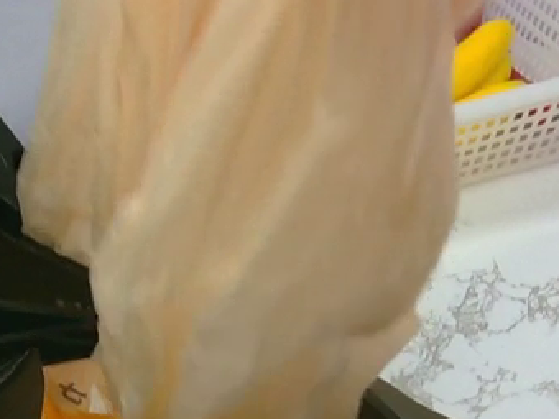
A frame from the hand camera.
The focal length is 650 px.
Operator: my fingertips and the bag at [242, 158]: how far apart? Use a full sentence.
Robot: The Euclidean distance from the gripper fingertips to the bag at [242, 158] is 61 mm.
